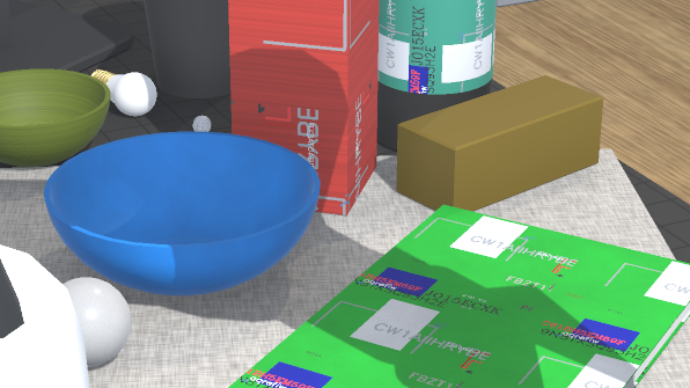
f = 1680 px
Operator: Please tell me the depth of the bulb at pixel (130, 92) as seen from the camera.
Robot: approximately 1082 mm
Operator: For the log: distance between the spot at pixel (533, 101) and the block at pixel (498, 144)?
Robot: approximately 55 mm
Operator: Could you estimate how far the block at pixel (498, 144) is from the camera?
Robot: approximately 959 mm
Operator: dist the bowl at pixel (182, 209) to the bulb at pixel (130, 92)?
Robot: approximately 166 mm
Operator: How far is the spot at pixel (533, 101) from me, looking through this camera?
Robot: approximately 1001 mm
